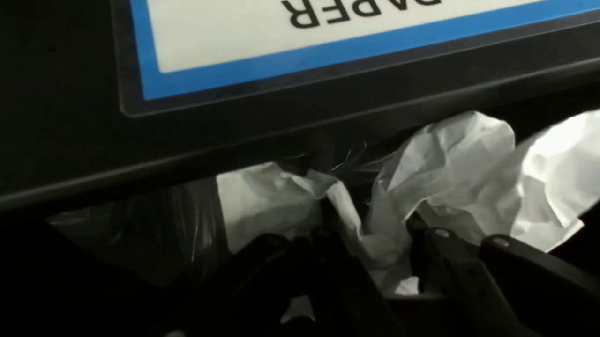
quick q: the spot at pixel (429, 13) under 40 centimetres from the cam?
yes
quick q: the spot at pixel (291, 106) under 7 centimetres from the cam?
no
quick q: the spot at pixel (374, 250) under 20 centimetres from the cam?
yes
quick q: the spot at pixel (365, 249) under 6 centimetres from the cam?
no
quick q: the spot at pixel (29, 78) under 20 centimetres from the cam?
yes
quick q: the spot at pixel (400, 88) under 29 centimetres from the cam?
yes
